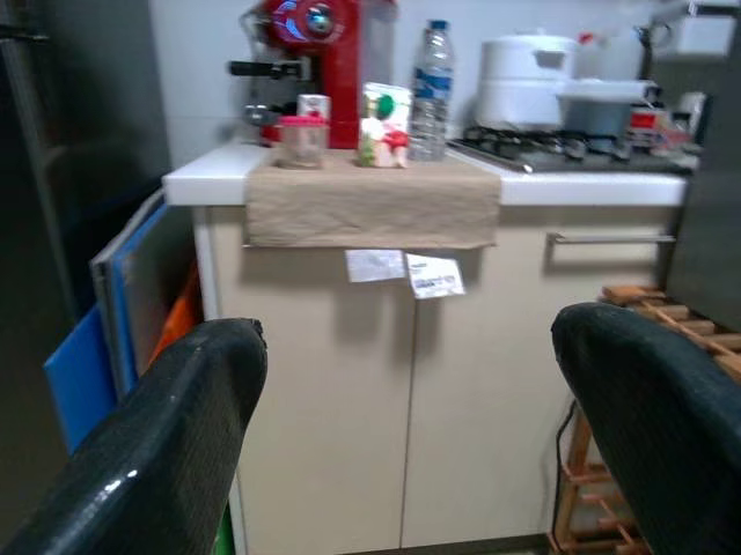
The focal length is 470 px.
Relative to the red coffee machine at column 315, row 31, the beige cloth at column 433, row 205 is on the right in the image.
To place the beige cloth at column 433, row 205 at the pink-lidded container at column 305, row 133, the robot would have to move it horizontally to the left in the image.
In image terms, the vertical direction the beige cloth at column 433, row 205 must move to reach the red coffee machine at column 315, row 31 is up.
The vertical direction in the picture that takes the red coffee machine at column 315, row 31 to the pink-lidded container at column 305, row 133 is down.
